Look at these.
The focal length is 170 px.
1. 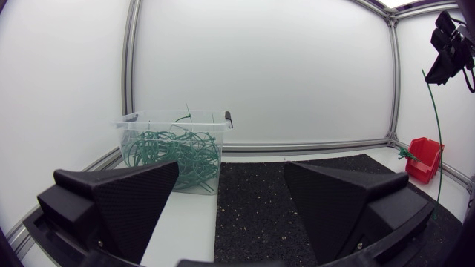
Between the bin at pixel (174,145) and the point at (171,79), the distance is 13.8 in.
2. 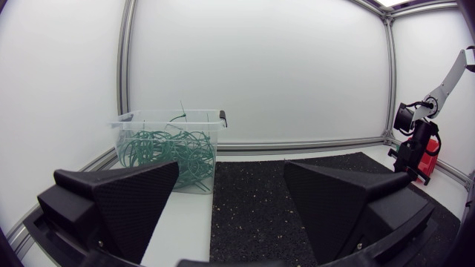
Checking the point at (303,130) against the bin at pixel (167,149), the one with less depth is the bin at pixel (167,149).
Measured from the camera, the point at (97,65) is 15.5 in away.
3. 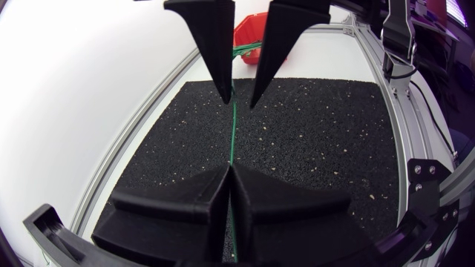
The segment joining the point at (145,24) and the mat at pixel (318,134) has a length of 26.5 in.
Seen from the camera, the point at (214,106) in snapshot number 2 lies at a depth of 24.3 in.
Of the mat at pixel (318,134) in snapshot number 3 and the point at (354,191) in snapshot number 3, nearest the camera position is the point at (354,191) in snapshot number 3.
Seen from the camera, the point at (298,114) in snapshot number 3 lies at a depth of 12.3 in.
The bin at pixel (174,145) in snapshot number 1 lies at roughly 12.9 in from the camera.
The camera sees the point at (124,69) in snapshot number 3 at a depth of 18.8 in.
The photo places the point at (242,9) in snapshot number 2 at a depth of 21.2 in.
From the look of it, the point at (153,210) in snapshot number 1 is 2.9 in from the camera.
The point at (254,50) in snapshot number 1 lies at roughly 22.7 in from the camera.
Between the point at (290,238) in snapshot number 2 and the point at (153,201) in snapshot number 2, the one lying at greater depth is the point at (290,238) in snapshot number 2.
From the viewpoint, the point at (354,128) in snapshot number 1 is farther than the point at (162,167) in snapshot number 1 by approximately 22.6 in.
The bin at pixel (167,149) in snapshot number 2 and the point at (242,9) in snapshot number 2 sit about 21.9 in from each other.
